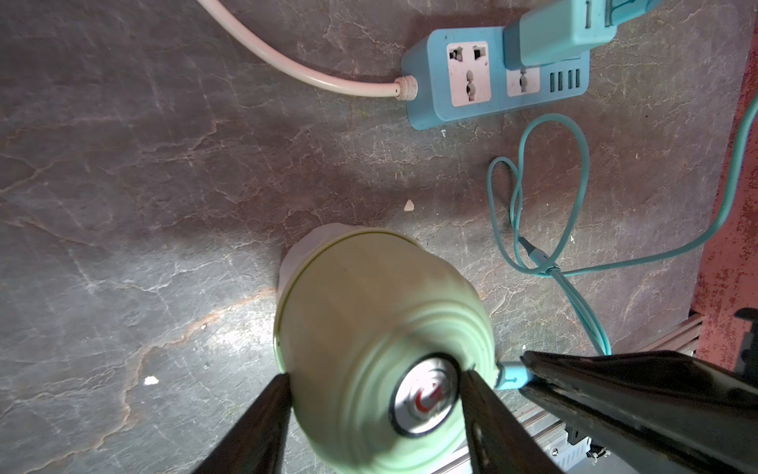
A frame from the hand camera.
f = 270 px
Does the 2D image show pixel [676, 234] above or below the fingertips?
above
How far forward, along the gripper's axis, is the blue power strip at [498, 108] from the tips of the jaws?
14.2cm
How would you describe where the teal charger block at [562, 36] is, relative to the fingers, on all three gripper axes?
right by 10.3cm, up by 11.4cm, forward by 11.5cm
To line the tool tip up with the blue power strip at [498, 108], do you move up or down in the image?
up
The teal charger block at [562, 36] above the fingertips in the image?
yes
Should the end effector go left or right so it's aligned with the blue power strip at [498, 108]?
right
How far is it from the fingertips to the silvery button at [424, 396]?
1.8cm
